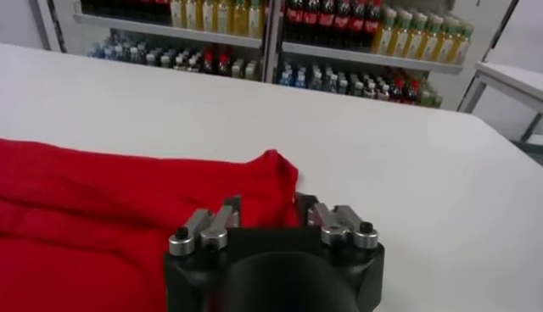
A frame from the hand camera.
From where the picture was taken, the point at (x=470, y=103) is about 125.7 centimetres away.
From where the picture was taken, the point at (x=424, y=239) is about 29.6 centimetres away.
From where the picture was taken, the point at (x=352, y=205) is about 32.6 centimetres away.
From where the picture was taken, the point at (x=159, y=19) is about 132.5 centimetres away.
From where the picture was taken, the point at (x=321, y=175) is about 36.7 centimetres away.
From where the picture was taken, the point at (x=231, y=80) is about 60.9 centimetres away.
